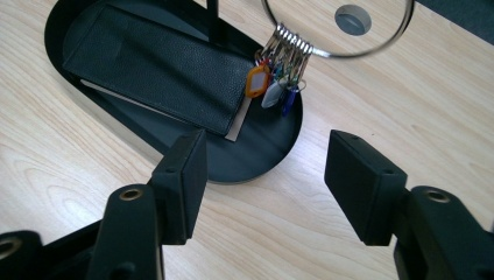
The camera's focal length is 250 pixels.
The width across the yellow tag works out to 2.0 cm.
The width across the black wallet works out to 8.9 cm.
From the viewpoint of this photo, the black wallet is 26.4 cm away.
The real-world length of the black wallet comes to approximately 18.2 cm.
